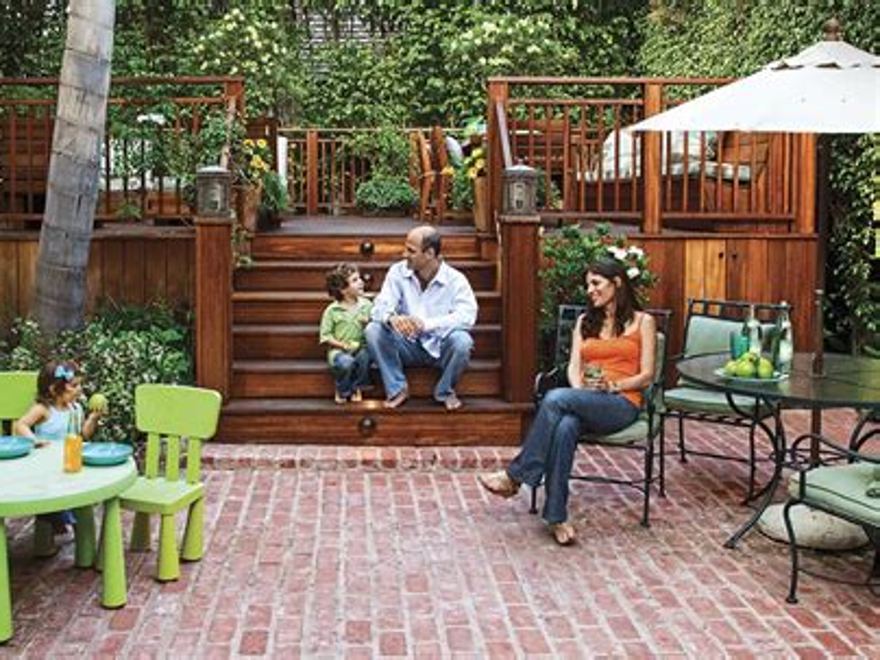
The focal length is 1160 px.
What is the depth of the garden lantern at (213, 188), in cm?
698.4
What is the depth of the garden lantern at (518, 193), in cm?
712.5
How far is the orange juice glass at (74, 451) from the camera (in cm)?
444.9
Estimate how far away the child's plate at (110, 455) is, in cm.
458.2
